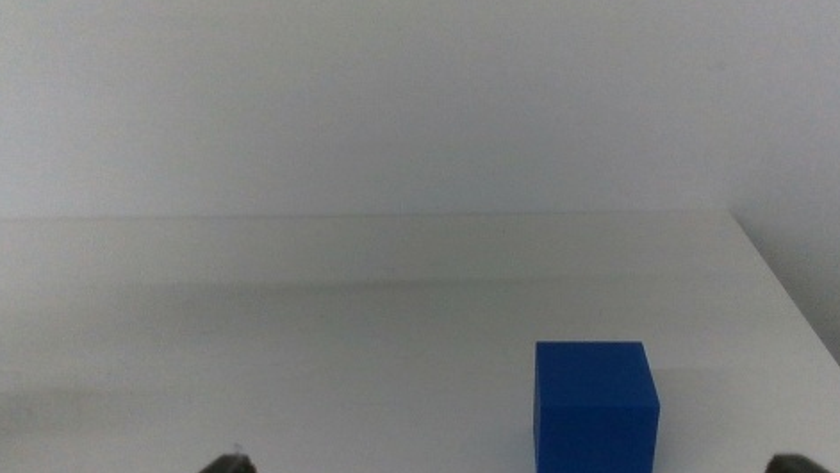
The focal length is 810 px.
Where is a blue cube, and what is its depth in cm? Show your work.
Location: (594, 418)
Opposite edges: (535, 418), (658, 418)
Size in the image = 658 − 535 = 123 px
Real size ≈ 5.0 cm
Distance = focal length × real size / size in the image = 810 × 5.0 / 123 = 32.9 cm
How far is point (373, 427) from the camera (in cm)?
41.3
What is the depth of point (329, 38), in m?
0.58
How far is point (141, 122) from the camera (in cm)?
61.6
